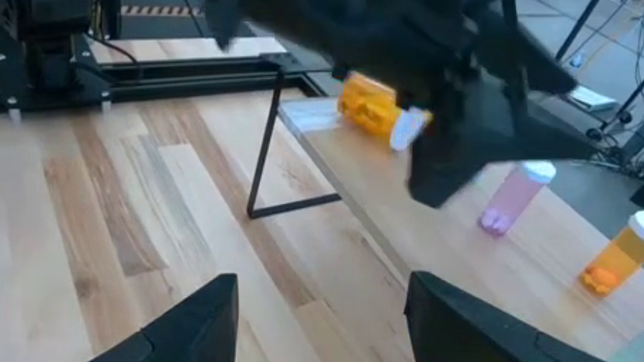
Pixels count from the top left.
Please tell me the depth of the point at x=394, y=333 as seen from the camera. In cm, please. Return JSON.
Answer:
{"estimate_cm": 44.6}
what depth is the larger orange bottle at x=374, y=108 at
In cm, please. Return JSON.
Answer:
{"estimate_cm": 41.8}
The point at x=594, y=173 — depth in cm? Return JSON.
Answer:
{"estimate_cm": 264.7}
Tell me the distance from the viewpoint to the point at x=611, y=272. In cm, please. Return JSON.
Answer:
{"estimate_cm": 33.2}
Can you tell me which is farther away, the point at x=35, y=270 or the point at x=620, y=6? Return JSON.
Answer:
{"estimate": "point at x=620, y=6"}
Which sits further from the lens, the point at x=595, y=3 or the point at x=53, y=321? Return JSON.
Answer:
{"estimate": "point at x=595, y=3"}
